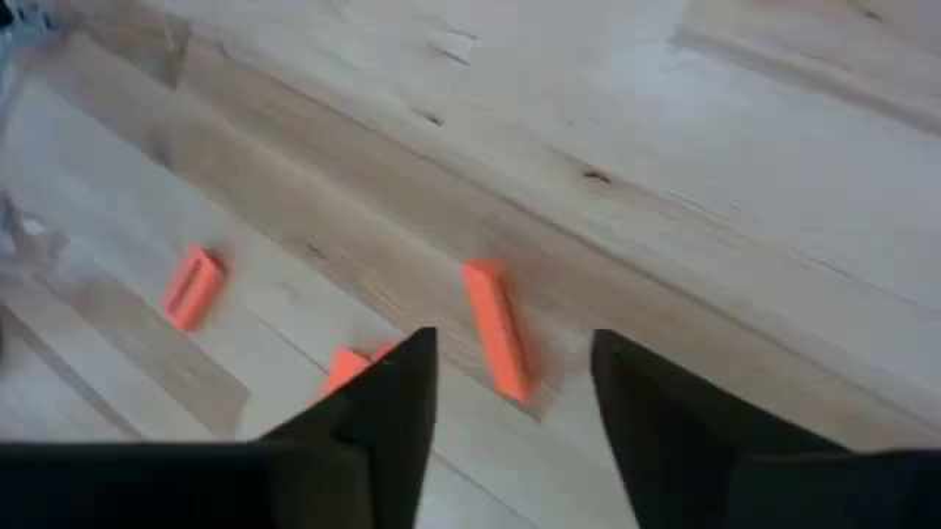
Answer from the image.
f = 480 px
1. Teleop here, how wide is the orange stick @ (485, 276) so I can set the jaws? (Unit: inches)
Looks like 0.6 inches.
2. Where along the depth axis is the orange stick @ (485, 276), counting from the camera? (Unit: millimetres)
Close to 198 millimetres.
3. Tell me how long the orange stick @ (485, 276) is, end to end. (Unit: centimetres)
6.0 centimetres end to end.
